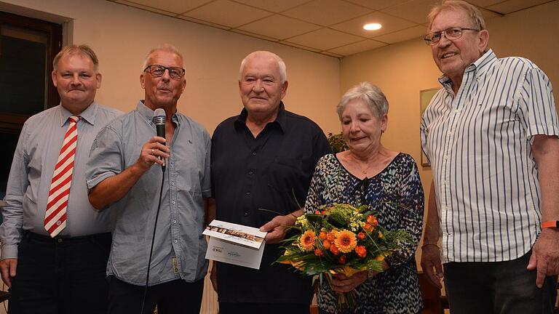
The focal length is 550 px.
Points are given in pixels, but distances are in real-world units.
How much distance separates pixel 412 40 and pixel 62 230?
487 centimetres

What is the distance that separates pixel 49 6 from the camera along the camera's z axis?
466cm

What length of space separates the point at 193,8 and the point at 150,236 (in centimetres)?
345

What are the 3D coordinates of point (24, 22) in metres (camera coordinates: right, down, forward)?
(-2.18, -1.15, 4.73)

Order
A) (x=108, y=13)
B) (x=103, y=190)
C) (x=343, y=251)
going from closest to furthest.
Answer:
(x=343, y=251) → (x=103, y=190) → (x=108, y=13)

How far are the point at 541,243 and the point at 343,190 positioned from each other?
71 cm

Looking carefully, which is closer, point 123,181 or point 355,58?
point 123,181

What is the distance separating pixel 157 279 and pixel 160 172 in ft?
1.43

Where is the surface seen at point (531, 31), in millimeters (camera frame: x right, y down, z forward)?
(2401, -1195, 5270)

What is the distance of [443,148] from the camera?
2.09m

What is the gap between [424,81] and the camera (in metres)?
6.18

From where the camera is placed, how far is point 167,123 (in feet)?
8.01

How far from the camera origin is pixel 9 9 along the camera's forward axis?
4.58 m

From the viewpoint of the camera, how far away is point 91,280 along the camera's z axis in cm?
247

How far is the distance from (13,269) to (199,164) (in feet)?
3.42

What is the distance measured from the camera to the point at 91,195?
228 cm

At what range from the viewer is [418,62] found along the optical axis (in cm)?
627

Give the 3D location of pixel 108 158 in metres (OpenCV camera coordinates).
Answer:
(-0.70, 0.01, 2.27)

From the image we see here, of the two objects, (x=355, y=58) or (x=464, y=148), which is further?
(x=355, y=58)

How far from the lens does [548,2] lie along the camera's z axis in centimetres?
515

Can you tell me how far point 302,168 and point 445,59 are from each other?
29.0 inches

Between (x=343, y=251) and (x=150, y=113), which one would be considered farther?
(x=150, y=113)

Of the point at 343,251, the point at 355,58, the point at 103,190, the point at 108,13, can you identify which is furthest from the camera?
the point at 355,58
